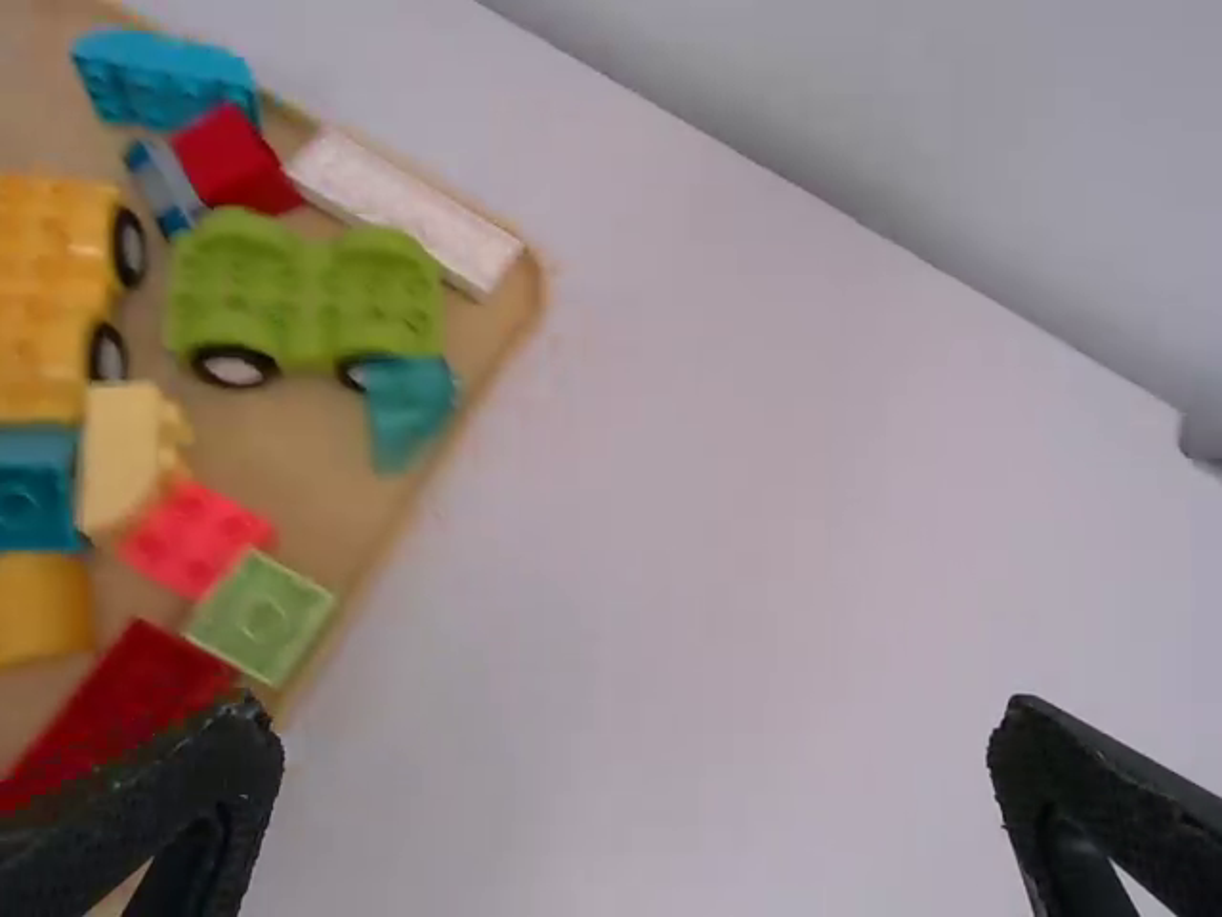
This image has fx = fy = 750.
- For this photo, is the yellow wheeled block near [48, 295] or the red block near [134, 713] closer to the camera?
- The red block
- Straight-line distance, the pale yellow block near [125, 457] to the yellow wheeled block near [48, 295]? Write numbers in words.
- Seven centimetres
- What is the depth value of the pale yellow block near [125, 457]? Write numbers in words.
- Twenty-three centimetres
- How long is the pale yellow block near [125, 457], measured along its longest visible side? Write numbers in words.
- Five centimetres
